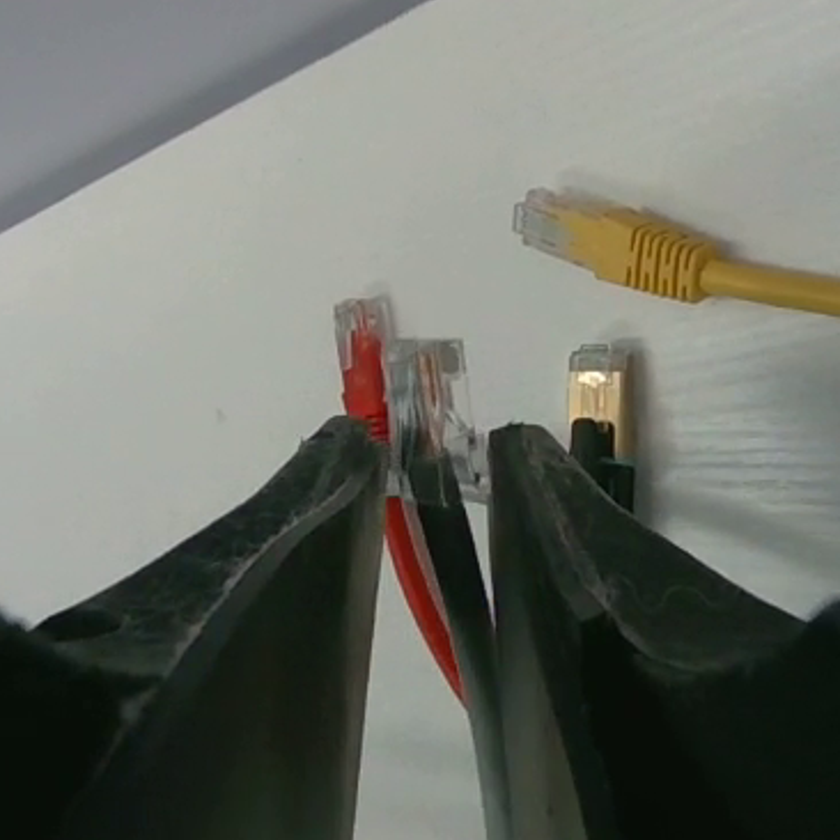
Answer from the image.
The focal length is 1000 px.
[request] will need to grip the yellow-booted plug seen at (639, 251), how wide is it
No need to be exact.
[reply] Somewhere near 15 millimetres.
